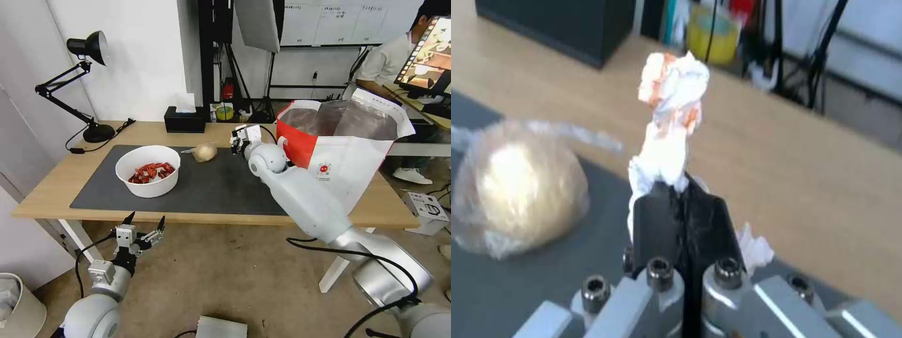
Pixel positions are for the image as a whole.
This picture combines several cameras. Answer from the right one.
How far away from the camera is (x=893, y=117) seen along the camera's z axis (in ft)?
8.748

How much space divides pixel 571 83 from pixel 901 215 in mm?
440

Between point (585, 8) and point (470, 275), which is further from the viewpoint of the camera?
point (585, 8)

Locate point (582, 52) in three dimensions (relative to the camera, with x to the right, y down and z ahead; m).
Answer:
(-0.131, -0.120, 0.436)

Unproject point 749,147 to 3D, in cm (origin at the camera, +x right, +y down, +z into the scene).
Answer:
(9.2, -2.1, 42.4)

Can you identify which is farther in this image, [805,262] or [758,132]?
[758,132]

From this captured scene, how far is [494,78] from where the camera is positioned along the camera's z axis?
1.232 ft

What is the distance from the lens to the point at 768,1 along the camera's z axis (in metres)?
2.516

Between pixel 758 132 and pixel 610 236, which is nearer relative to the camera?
pixel 610 236

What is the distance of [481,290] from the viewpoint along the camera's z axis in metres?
0.221

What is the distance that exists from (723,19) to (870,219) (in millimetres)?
525

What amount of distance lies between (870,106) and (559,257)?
2.945 m

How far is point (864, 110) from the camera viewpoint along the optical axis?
2606 mm

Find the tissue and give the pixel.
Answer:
(671, 109)

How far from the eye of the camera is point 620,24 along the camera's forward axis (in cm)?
47.3

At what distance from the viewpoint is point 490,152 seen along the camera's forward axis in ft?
0.762

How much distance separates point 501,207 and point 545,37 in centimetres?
27.8

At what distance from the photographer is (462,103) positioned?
1.093ft
